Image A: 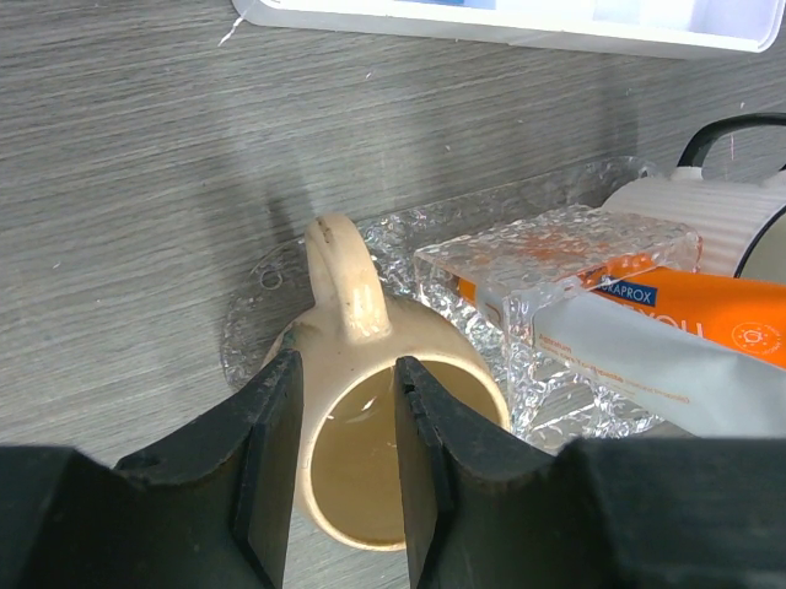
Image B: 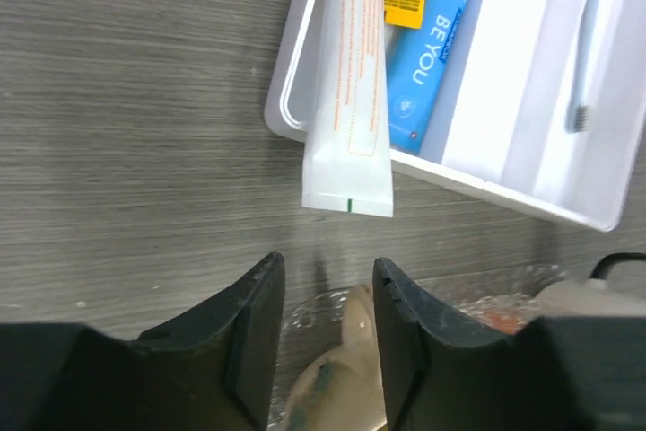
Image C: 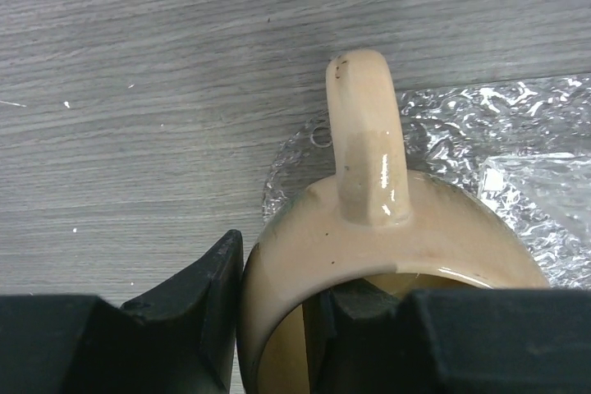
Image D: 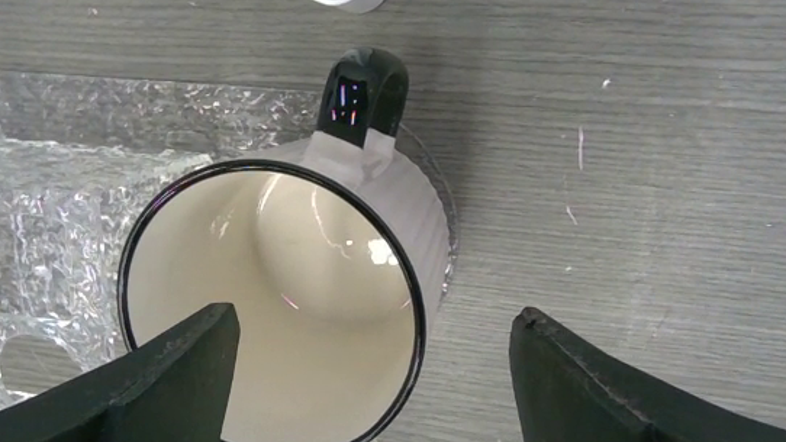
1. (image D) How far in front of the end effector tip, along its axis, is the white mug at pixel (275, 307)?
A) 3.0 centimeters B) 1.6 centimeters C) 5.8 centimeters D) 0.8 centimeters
C
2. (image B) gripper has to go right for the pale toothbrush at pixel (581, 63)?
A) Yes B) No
A
